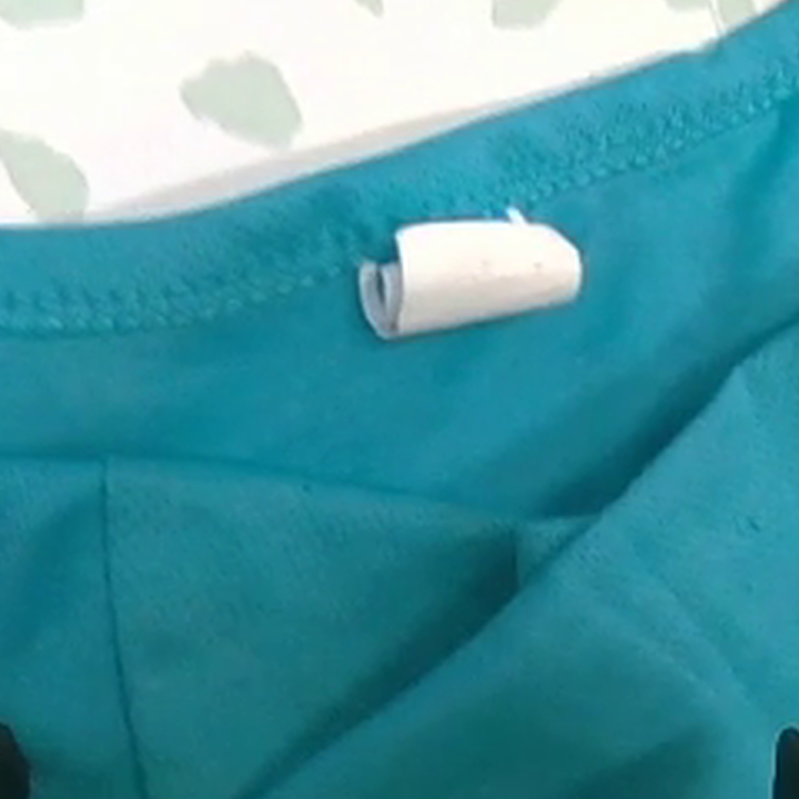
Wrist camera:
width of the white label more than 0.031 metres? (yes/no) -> No
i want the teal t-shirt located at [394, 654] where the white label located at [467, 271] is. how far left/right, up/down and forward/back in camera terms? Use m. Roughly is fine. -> Right 0.01 metres, up 0.05 metres, forward 0.00 metres
